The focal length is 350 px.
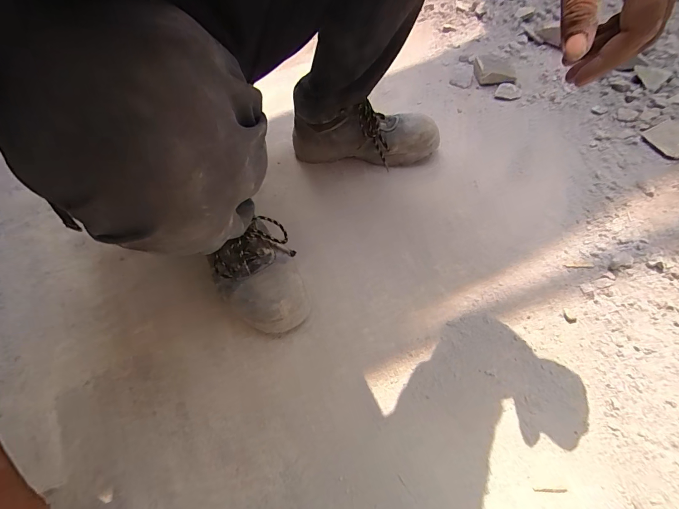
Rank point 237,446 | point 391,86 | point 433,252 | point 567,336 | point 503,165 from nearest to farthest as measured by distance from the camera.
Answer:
point 237,446 < point 567,336 < point 433,252 < point 503,165 < point 391,86

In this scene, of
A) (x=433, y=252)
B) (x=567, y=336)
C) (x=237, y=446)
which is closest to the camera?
(x=237, y=446)

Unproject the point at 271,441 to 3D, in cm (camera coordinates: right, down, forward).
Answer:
(-8.0, 22.1, 41.0)

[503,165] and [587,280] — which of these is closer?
[587,280]

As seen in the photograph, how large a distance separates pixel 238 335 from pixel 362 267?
0.688 feet

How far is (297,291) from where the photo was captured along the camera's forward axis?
47.2 centimetres

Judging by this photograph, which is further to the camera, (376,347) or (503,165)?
(503,165)

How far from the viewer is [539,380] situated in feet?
1.38

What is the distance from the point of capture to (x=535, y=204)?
22.97 inches

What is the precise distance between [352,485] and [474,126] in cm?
68.1

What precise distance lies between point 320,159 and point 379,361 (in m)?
0.41

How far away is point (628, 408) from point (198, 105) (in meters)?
0.52

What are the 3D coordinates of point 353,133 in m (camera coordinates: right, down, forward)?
(0.026, -0.214, 0.626)

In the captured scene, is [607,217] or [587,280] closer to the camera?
[587,280]

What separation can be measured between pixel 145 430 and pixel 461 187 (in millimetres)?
602

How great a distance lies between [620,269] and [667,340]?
4.40 inches

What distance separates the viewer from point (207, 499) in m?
0.38

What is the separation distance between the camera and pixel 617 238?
1.744ft

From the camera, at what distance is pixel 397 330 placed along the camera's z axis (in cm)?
47.3

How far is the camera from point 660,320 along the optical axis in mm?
454

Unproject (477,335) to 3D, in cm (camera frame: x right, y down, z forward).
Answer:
(18.4, 10.9, 46.0)

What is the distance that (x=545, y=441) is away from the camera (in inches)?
15.06

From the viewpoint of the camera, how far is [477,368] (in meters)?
0.43
